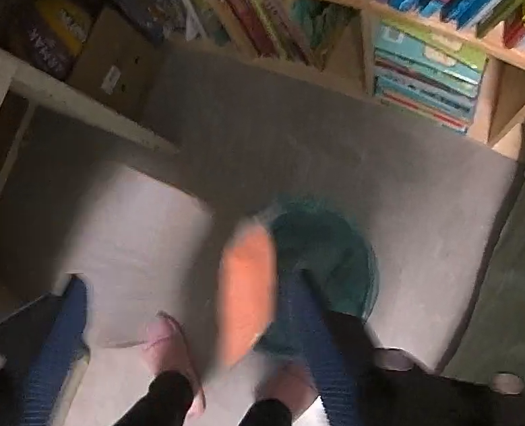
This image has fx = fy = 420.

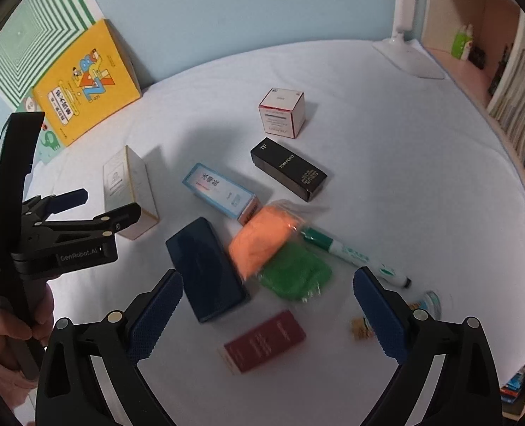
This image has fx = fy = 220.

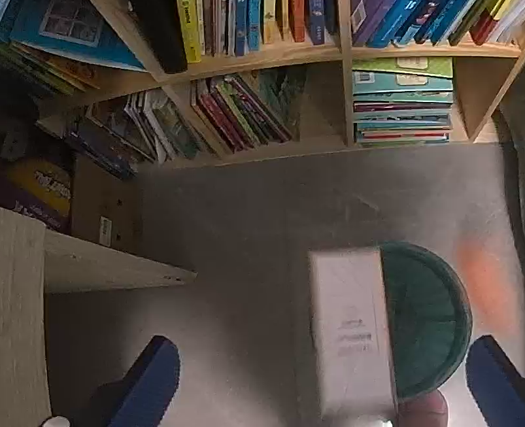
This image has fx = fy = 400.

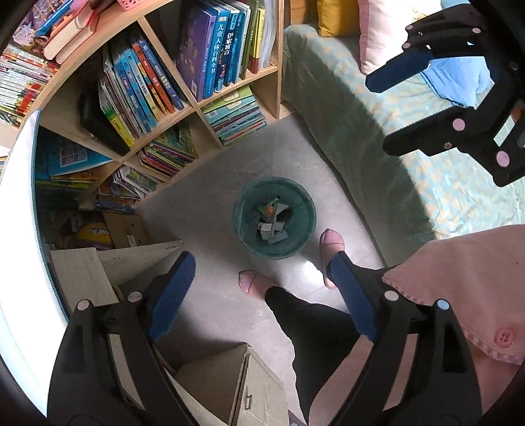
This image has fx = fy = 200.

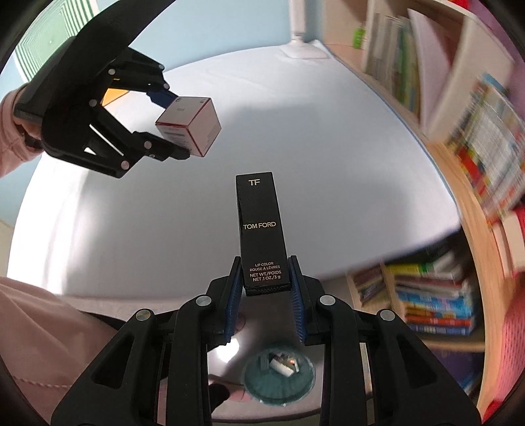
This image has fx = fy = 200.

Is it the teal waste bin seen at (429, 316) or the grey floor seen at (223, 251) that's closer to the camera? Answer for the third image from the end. the teal waste bin
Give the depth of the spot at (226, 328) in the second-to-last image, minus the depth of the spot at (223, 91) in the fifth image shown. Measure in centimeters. 45.0 centimeters
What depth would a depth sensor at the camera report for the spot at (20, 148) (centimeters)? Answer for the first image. 108.5 centimeters
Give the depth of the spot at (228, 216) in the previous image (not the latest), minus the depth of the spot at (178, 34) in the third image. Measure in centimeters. 33.4 centimeters
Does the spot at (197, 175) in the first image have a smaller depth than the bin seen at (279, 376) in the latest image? no
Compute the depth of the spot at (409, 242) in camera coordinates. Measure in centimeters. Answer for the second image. 17.5 centimeters
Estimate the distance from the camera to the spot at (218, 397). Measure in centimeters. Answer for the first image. 89.9 centimeters
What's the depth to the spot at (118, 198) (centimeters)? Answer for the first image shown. 99.8 centimeters
